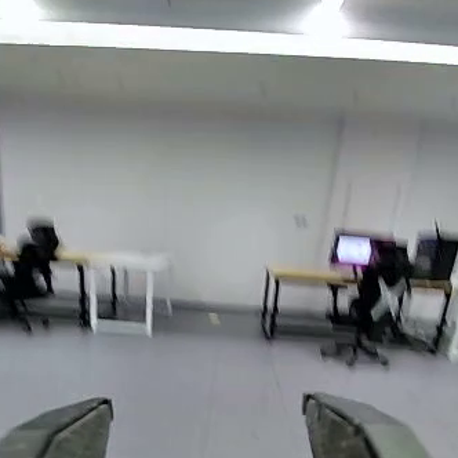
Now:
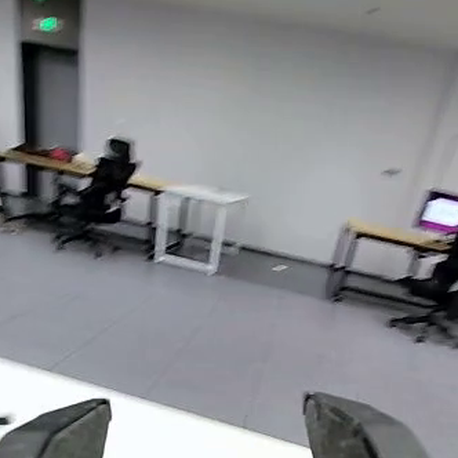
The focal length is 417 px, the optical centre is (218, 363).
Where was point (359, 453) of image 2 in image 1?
on the gripper
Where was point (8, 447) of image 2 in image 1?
on the gripper
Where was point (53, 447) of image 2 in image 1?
on the gripper
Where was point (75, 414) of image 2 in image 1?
on the gripper
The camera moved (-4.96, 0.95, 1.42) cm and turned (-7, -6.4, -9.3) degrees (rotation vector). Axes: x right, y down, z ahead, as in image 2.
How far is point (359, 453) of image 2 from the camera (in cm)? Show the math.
In image 1: it moves with the camera, so can't triangulate
Depth: about 7.1 cm
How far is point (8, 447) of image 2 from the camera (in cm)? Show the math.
In image 1: it moves with the camera, so can't triangulate
Depth: about 7.3 cm
